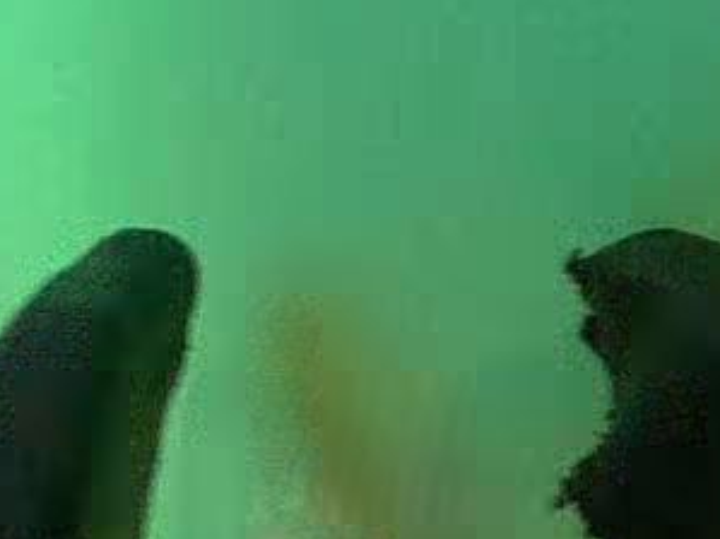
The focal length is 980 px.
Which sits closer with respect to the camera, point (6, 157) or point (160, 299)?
point (160, 299)

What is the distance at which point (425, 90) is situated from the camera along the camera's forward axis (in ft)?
0.339

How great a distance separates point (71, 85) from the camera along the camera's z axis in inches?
5.16

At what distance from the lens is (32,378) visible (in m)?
0.072

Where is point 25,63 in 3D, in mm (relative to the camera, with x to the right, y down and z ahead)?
(-48, -29, 136)

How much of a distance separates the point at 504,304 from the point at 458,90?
0.075 ft

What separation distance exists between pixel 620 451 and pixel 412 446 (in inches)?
1.06

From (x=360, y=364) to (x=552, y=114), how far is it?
38 millimetres

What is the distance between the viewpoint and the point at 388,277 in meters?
0.112

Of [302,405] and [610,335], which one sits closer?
[610,335]

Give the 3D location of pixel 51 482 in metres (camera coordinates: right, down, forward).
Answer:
(-0.020, 0.014, 0.064)

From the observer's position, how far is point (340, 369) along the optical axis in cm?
11.8

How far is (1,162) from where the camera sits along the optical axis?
0.144 m

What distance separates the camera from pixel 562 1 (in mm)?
93

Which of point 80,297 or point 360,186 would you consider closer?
point 80,297

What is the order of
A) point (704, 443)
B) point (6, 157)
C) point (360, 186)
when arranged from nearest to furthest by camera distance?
point (704, 443), point (360, 186), point (6, 157)

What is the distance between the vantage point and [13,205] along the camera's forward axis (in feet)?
0.473

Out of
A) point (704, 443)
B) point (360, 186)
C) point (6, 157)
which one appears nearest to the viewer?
point (704, 443)

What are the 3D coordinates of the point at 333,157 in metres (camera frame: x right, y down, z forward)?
(-0.003, -0.013, 0.112)

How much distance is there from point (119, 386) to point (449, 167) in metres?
0.045

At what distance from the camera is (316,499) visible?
0.126 meters

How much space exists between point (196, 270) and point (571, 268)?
40mm

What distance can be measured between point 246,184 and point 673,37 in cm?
5.3
